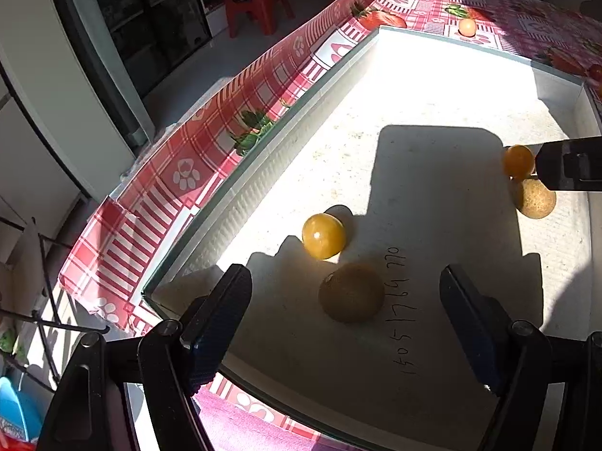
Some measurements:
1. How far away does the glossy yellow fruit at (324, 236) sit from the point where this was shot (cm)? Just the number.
13.3
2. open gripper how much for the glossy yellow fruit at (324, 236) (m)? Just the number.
0.022
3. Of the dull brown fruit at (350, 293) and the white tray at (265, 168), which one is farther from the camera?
white tray
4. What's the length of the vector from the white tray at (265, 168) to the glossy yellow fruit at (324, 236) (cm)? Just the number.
5.9
